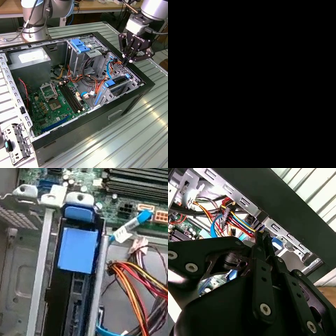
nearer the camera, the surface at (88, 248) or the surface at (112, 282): the surface at (88, 248)
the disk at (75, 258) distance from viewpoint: 18.9 centimeters
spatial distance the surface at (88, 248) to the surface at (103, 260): 1.6 centimeters
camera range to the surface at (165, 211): 33.1 centimeters
